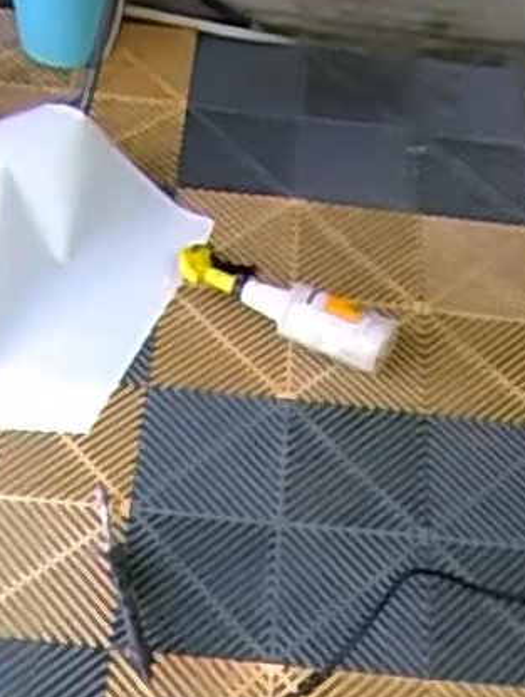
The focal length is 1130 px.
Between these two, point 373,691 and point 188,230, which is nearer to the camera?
point 373,691

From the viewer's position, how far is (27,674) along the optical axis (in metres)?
1.29

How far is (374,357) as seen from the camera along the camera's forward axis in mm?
1507

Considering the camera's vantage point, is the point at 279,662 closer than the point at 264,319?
Yes

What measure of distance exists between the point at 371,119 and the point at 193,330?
1.507 feet

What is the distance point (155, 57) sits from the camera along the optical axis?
208.2 centimetres

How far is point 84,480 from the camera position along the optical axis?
1463mm

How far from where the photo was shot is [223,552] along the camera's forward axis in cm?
141.6

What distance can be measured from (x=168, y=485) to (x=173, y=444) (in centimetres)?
7.3

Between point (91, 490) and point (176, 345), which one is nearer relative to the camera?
point (91, 490)

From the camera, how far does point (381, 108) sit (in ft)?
5.91

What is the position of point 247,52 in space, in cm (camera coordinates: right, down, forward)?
(-2.7, -52.1, 205.5)

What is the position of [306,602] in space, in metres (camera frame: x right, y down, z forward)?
(0.054, 0.312, 1.375)

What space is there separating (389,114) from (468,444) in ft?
1.88

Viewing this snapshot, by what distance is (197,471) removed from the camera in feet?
4.84

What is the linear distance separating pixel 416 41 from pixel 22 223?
0.72m

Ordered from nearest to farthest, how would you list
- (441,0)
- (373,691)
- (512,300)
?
(373,691)
(512,300)
(441,0)

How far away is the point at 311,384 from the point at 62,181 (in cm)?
47.3

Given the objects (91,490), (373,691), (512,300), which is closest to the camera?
(373,691)

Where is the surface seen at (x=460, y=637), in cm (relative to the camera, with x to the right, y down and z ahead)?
(24.2, 35.3, 136.3)

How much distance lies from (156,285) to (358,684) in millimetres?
640

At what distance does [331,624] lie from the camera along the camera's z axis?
1.35 m

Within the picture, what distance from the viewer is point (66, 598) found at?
1343mm
